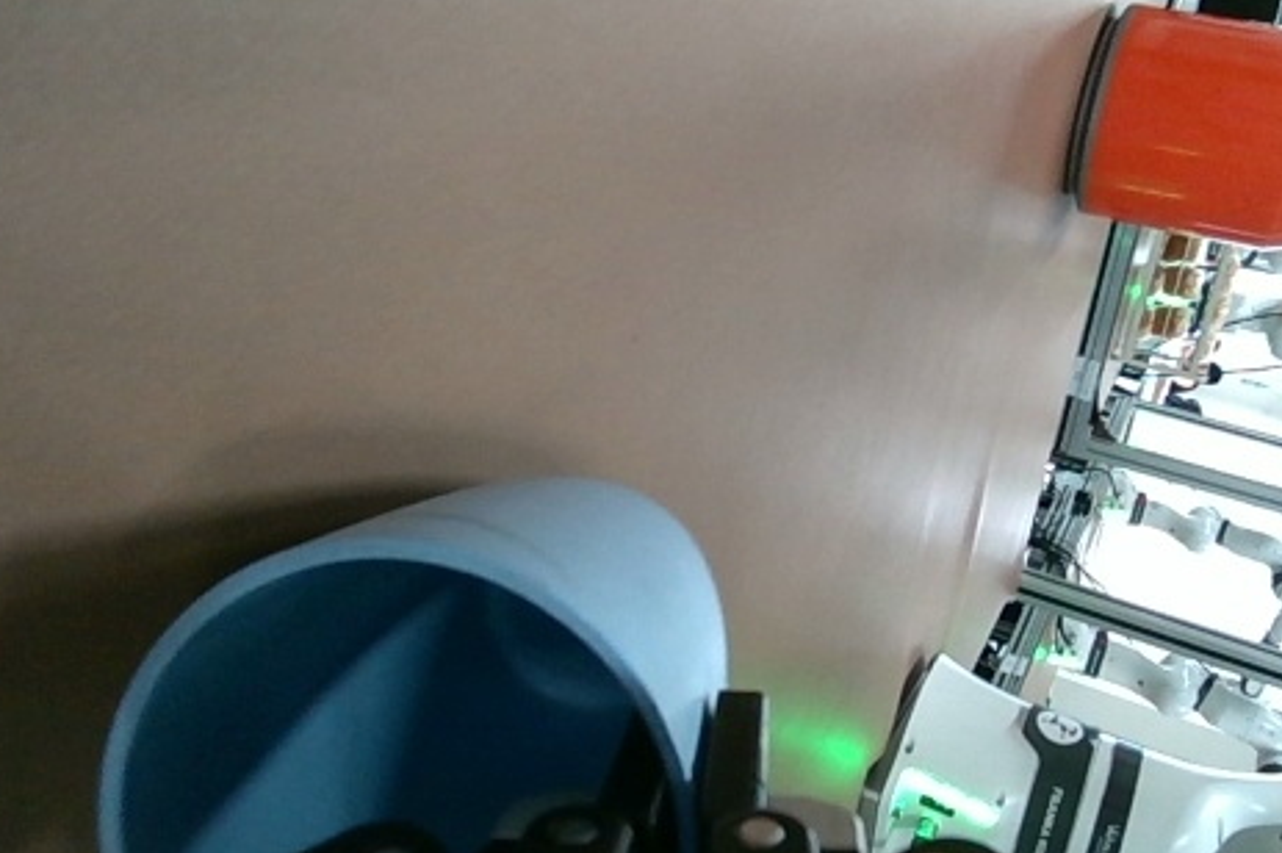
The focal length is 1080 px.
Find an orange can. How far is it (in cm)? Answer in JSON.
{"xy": [1214, 123], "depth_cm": 85.3}
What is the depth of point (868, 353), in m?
0.489
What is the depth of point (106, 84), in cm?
13.0
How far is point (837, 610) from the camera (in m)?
0.562
